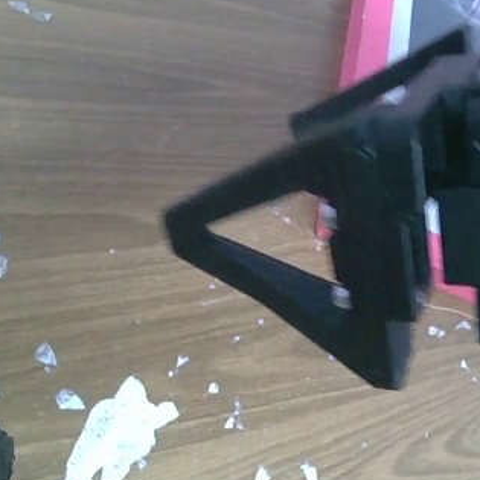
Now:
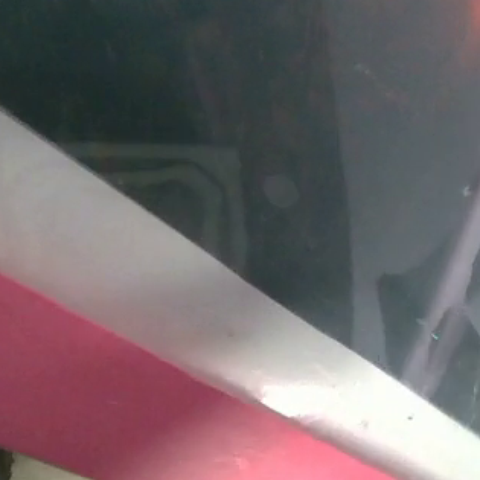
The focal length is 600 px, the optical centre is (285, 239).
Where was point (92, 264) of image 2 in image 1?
[99, 278]
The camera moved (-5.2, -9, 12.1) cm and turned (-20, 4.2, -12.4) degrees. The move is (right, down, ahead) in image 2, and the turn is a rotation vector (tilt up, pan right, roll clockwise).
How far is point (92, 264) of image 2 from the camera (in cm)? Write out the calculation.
In image 1: (99, 278)
Lens distortion: small
Without the rotation = (99, 278) rotated by (20, -4.2, 12.4) degrees = (58, 13)
Parallax in y = 13 - 264 = -251 px
Pixels from centre = 13 - 239 = -226 px
Depth = (focal length · move down - pixels from centre · move ahead) / parallax = (600 · (-9) - (-226) · 12.1) / (-251) = (-5400 - (-2734.6)) / (-251) = -2665.4 / (-251) = 10.6 cm
